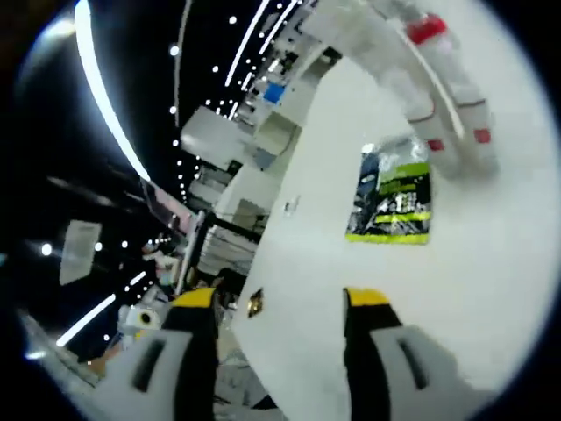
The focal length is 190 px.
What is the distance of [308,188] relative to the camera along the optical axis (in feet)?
1.335

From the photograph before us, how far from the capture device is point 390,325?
0.199 feet

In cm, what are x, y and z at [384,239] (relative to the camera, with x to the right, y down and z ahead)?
(11.3, 3.4, 17.7)

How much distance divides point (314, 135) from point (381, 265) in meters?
0.446

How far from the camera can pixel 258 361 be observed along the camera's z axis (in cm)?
24.9

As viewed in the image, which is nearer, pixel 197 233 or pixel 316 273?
pixel 316 273

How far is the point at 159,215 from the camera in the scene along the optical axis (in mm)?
657

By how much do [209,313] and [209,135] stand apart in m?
4.655

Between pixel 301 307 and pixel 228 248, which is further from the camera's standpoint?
pixel 228 248

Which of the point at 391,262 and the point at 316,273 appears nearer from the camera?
the point at 391,262

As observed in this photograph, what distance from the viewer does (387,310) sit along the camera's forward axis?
0.074 meters

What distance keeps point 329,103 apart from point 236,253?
5.324ft

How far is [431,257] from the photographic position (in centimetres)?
12.0

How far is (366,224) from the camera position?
21.1cm

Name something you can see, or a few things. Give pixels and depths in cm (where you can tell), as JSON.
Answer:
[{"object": "red-capped bottles", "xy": [439, 79]}, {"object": "packet", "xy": [395, 195], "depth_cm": 18.4}]

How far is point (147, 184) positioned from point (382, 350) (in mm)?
650

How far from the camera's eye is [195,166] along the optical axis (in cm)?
493.0

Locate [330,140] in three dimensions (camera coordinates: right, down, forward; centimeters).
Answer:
(11.7, -16.3, 40.7)
